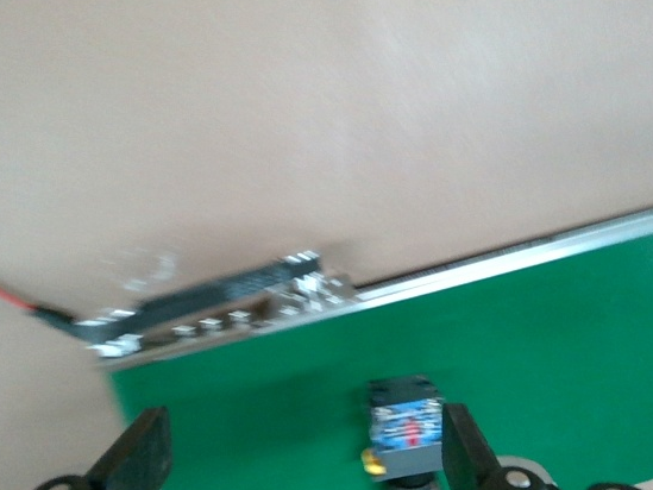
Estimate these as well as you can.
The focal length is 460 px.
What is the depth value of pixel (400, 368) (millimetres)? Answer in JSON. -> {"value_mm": 241}
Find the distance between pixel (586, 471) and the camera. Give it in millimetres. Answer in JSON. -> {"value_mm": 259}
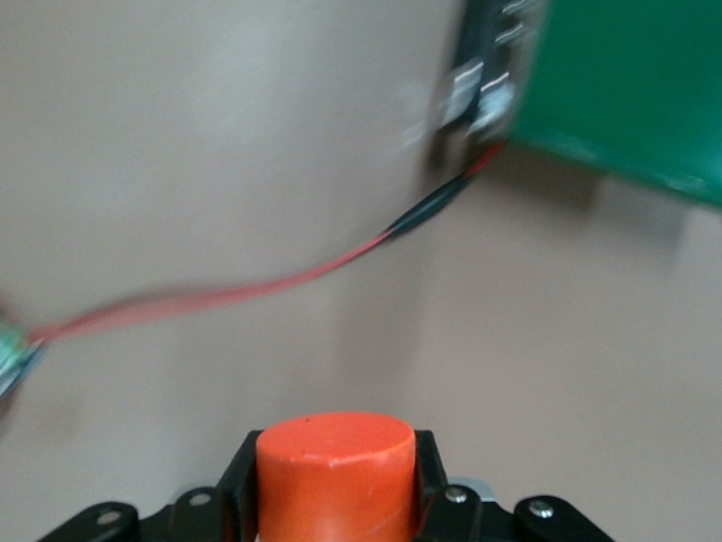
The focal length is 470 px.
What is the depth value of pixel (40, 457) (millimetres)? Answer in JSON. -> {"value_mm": 243}
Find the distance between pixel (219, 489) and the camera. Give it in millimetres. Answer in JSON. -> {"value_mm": 121}
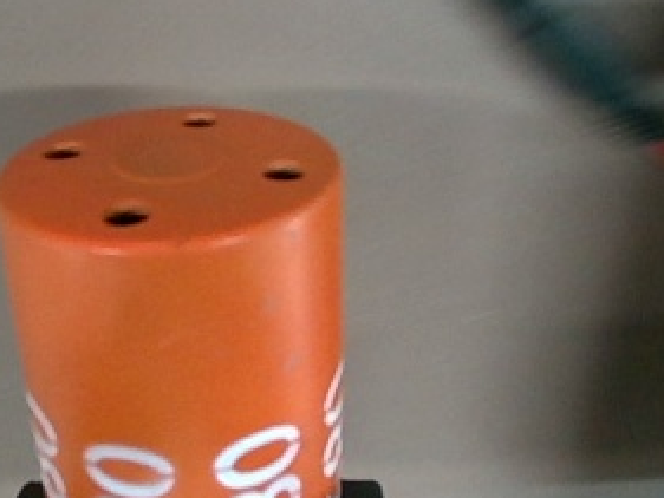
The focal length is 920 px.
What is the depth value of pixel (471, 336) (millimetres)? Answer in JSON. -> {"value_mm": 204}
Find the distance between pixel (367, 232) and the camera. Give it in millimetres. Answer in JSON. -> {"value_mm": 188}
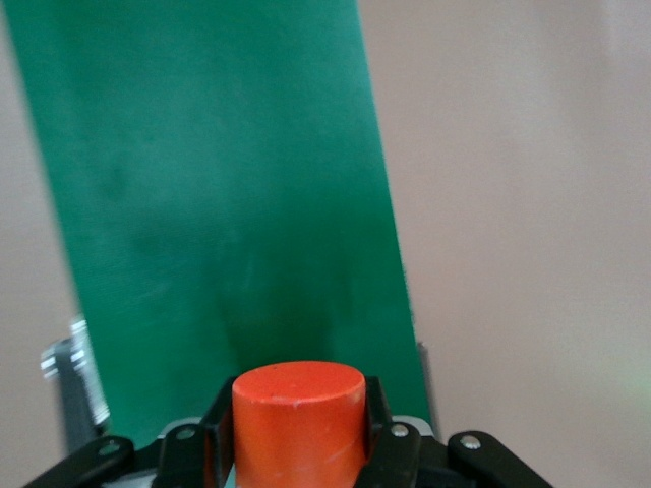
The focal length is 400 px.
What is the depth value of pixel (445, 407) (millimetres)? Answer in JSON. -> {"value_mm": 292}
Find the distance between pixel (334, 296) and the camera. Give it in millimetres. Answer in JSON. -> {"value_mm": 191}
